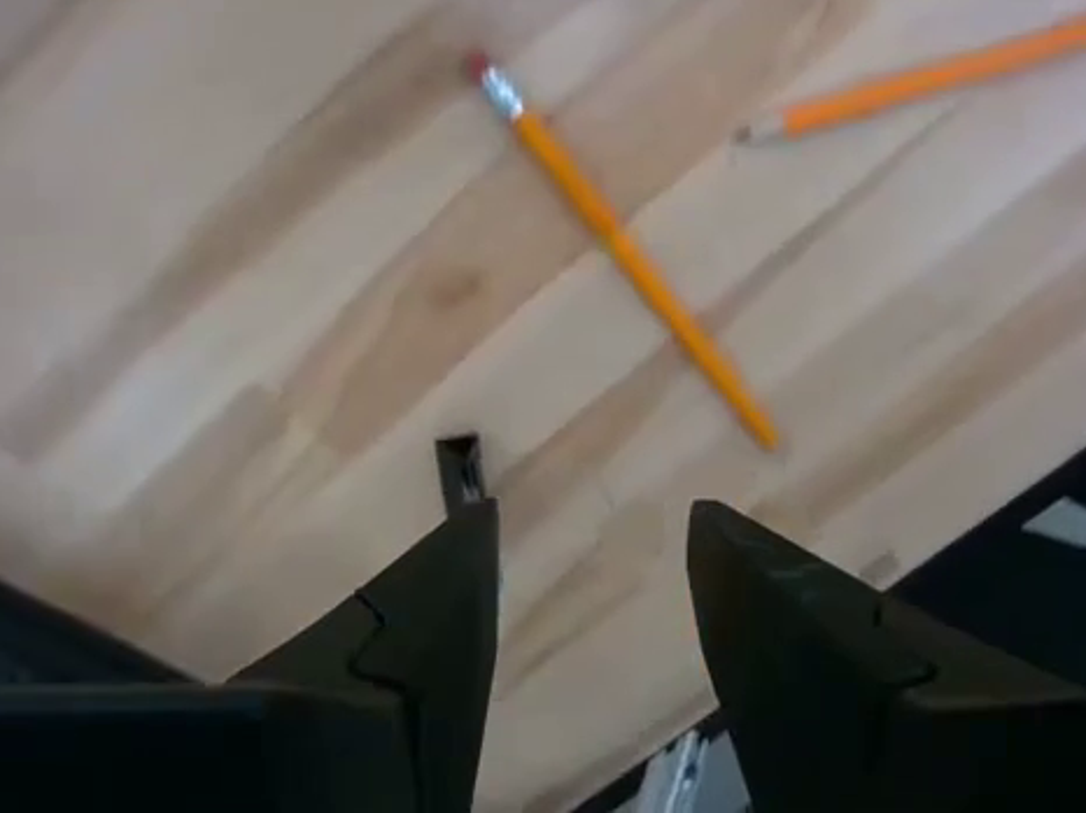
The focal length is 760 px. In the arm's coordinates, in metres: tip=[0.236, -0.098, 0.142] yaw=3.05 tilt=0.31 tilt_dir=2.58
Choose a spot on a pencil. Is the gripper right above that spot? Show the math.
Pencil: at (530, 129)
Where the gripper would land: (457, 289)
Offset right in the image ~ 0.019 m
Offset up in the image ~ 0.041 m
Image right, in the arm's axes = (cos(yaw), sin(yaw)) = (cos(3.05), sin(3.05)) = (-0.996, 0.091)
Image up, in the arm's axes = (-sin(yaw), cos(yaw)) = (-0.091, -0.996)
Move = offset right * image right + offset up * image up = 0.019 * (-0.996, 0.091) + 0.041 * (-0.091, -0.996) = (-0.023, -0.039) m
Goal = tip + move = (0.236, -0.098) + (-0.023, -0.039) = (0.213, -0.137) m
Length of the move = sqrt((-0.023)**2 + (-0.039)**2) = 0.045 m
Lined up (within 0.02 m)? 0.045 >= 0.02, so no
